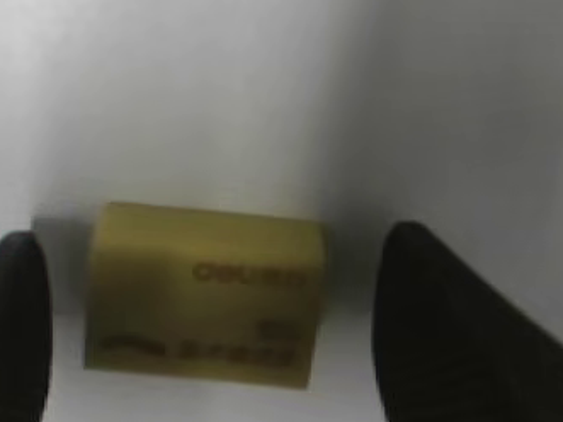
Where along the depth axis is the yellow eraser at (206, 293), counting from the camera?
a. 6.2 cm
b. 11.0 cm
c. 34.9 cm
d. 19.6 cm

b

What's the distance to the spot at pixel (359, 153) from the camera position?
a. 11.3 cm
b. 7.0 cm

a

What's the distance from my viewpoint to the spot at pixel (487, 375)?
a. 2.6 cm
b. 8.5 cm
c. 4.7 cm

b

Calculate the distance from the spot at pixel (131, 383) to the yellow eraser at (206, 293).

2.6 cm.

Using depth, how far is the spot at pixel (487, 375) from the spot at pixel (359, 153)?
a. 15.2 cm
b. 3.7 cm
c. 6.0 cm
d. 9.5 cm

b

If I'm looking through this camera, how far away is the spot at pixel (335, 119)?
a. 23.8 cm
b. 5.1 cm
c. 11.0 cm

c

